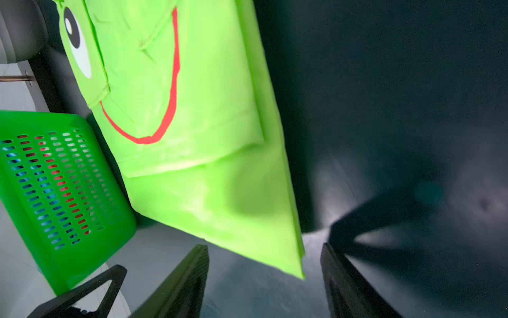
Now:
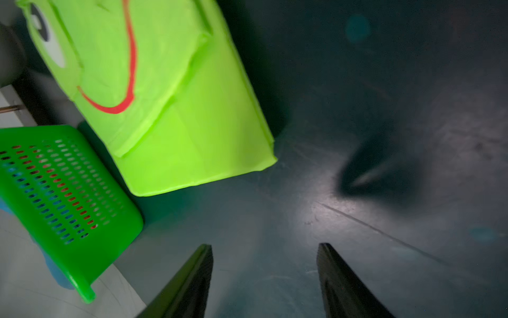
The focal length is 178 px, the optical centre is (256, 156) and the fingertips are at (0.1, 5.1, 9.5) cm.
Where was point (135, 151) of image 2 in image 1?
[145, 179]
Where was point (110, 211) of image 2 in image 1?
[107, 217]
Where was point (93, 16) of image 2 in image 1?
[135, 58]
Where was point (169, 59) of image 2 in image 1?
[210, 138]
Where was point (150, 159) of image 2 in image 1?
[161, 193]
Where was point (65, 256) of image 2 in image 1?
[51, 262]
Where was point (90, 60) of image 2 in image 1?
[120, 90]
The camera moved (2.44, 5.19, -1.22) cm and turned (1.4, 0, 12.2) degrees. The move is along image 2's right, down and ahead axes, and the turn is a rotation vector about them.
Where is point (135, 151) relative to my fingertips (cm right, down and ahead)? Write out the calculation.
Match in image 1: (145, 179)
Lens distortion: small
With the camera's turn undone = (145, 179) rotated by (-1.4, 0, -12.2) degrees = (152, 206)
Disparity in y = 206 − 151 = 55 px
Pixels from centre = 206 − 156 = 50 px
Depth = (focal length × move down − pixels from centre × move ahead) / disparity = (178 × 5.19 − 50 × (-1.22)) / 55 = (923.82 − (-61)) / 55 = 984.82 / 55 = 17.9 cm
Right of the camera = (x − centre x) × depth / focal length = (135 − 256) × 17.9 / 178 = -12.2 cm
Down from the camera = (y − centre y) × depth / focal length = (151 − 156) × 17.9 / 178 = -0.5 cm
From the fingertips = (right, down, depth) − fingertips = (-12.2, -0.5, 17.9) − (0.1, 5.1, 9.5) = (-12.3, -5.6, 8.4) cm
Would the fingertips close on that exact spot? no
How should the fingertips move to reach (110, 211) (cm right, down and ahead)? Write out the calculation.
Match in image 1: (107, 217)
Lens distortion: small
With the camera's turn undone = (107, 217) rotated by (-1.4, 0, -12.2) degrees = (122, 252)
Disparity in y = 252 − 211 = 41 px
Pixels from centre = 252 − 156 = 96 px
Depth = (focal length × move down − pixels from centre × move ahead) / disparity = (178 × 5.19 − 96 × (-1.22)) / 41 = (923.82 − (-117.12)) / 41 = 1040.94 / 41 = 25.4 cm
Right of the camera ≈ -20.8 cm
Down from the camera ≈ 7.3 cm
From the fingertips = (right, down, depth) − fingertips = (-20.8, 7.3, 25.4) − (0.1, 5.1, 9.5) = (-20.9, 2.2, 15.9) cm
Would the fingertips close on that exact spot? no
